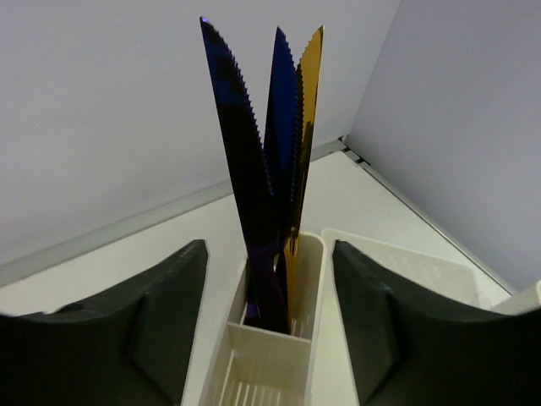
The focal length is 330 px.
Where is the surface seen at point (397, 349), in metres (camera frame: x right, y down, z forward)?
(0.029, 0.033, 0.075)

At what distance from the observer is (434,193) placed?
454 mm

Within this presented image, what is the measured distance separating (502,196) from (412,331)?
40.4cm

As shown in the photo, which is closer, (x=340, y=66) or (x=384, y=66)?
(x=340, y=66)

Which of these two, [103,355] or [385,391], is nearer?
[103,355]

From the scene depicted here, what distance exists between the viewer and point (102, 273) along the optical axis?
30.5 centimetres

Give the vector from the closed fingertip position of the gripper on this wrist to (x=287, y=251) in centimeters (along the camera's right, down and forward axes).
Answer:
(1.2, 0.9, 4.9)

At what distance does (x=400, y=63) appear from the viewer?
1.412ft

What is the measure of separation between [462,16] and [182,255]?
1.322 feet

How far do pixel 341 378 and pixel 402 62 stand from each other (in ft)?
1.241

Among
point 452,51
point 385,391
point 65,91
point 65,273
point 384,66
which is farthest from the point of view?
point 384,66

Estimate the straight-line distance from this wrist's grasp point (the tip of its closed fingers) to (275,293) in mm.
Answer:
55

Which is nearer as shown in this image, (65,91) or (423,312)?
(423,312)

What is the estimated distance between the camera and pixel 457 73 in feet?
1.246

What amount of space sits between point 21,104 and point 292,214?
0.686 ft

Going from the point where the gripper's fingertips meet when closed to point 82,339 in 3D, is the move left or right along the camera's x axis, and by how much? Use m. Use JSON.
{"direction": "left", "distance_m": 0.031}

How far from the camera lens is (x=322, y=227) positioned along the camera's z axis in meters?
0.385

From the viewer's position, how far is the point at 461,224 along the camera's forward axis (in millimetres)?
434

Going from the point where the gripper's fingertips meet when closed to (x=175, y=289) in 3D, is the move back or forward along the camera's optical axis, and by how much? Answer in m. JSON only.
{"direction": "back", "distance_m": 0.043}

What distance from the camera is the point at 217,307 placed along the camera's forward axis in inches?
11.84

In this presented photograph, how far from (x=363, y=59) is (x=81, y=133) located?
0.351 meters

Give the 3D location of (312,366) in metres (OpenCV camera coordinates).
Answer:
(0.020, 0.075, 0.150)

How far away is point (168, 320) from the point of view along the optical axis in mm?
100

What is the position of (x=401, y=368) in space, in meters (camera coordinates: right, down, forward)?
(0.029, 0.036, 0.072)

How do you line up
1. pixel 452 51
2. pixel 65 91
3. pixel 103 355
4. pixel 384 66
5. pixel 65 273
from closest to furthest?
pixel 103 355 → pixel 65 91 → pixel 65 273 → pixel 452 51 → pixel 384 66

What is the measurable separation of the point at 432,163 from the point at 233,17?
1.029 feet

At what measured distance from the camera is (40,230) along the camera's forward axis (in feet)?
1.029
